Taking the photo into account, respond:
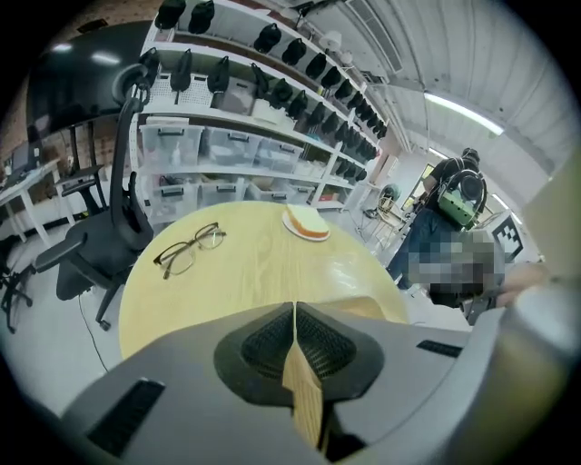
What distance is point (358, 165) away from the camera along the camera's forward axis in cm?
197.4

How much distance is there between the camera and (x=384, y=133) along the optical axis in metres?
1.70

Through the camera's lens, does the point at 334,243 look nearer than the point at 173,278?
No

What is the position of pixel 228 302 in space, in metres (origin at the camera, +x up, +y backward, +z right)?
(-0.101, -0.178, -0.095)

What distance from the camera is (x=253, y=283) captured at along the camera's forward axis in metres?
0.22

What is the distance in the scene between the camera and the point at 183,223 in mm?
252

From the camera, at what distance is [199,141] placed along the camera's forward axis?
0.73 metres

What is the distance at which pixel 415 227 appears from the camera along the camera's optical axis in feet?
3.90

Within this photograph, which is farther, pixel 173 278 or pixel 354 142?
pixel 354 142

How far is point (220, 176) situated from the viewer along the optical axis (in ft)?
3.75

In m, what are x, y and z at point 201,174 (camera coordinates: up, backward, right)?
(0.509, -1.002, -0.783)

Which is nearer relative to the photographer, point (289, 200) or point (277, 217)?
point (277, 217)

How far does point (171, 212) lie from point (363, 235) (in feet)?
8.74

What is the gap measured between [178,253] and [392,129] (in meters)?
4.88

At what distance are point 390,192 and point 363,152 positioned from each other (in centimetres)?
205.6

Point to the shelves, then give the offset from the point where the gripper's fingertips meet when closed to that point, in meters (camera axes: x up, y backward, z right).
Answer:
[245,173], offset (0.593, -1.011, -0.430)

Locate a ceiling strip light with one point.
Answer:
[464,112]

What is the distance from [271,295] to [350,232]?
2.23 m

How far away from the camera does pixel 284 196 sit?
1.33 meters
